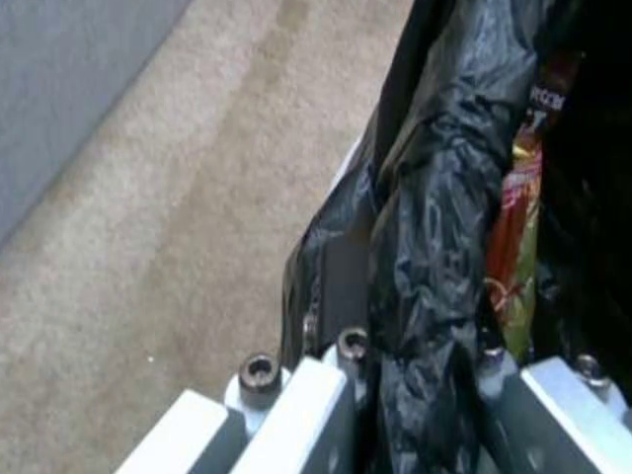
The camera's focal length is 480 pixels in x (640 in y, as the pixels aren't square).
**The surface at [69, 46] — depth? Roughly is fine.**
Roughly 49 cm.

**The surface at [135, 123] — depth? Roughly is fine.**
Roughly 59 cm.

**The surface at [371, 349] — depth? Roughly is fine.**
Roughly 11 cm.

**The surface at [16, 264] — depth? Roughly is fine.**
Roughly 47 cm.

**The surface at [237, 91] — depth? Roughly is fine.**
Roughly 65 cm.

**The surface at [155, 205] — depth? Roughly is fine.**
Roughly 53 cm.

